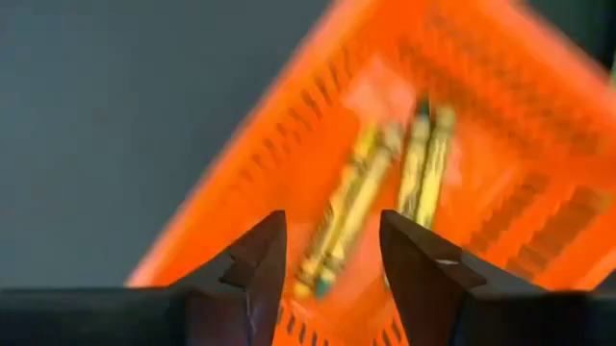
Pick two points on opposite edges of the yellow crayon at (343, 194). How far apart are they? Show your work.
Physical span ≈ 9.1 cm
Endpoints: (297, 297), (374, 126)
Apparent span = √((374 − 297)² + (297 − 126)²) = 188 px
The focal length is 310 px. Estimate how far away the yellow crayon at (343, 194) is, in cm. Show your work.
Depth = focal length × physical span ÷ apparent span = 310 × 9.1 ÷ 188 = 15.0 cm
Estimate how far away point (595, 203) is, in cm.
10.6
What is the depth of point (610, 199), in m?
0.102
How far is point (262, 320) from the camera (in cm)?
7.0
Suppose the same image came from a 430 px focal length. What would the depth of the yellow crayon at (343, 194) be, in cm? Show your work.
Depth = focal length × physical span ÷ apparent span = 430 × 9.1 ÷ 188 = 20.8 cm
